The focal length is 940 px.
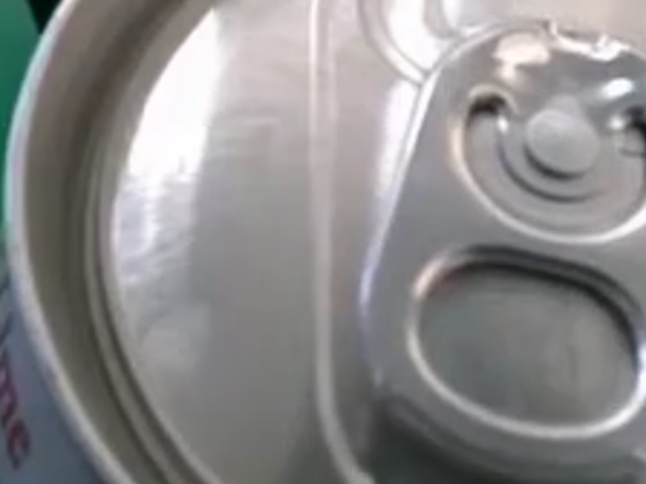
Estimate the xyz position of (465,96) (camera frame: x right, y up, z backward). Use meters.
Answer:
(0.011, 0.012, -0.073)

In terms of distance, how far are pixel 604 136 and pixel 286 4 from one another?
0.03 metres

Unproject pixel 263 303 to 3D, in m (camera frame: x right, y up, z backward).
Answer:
(-0.004, -0.004, -0.067)

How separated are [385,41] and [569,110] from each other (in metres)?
0.02

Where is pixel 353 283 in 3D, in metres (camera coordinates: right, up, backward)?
(0.002, -0.003, -0.067)

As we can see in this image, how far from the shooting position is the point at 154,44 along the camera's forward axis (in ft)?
0.25

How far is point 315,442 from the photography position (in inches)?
2.45

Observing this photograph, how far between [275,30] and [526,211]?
0.03 metres

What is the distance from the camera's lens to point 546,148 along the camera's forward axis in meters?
0.07

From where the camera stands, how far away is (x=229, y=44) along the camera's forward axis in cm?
7.7

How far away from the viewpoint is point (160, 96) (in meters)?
0.07

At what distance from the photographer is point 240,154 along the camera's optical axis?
0.07 m

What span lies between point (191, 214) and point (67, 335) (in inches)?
0.51

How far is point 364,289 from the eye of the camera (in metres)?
0.07

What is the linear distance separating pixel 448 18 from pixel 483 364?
0.03m

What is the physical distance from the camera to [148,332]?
6.6cm

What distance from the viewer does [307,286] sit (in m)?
0.07
